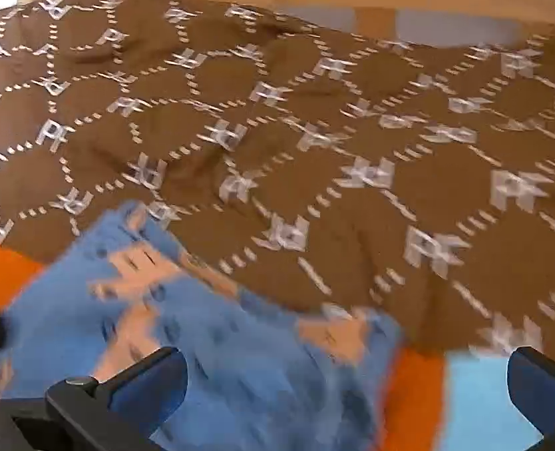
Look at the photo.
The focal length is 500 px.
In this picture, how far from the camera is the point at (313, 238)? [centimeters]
30.6
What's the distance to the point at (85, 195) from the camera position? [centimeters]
40.2
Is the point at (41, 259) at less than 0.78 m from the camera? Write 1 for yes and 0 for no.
1
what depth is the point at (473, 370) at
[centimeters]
21.9
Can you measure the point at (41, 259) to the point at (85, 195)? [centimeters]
7.6
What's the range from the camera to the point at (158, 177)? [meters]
0.408
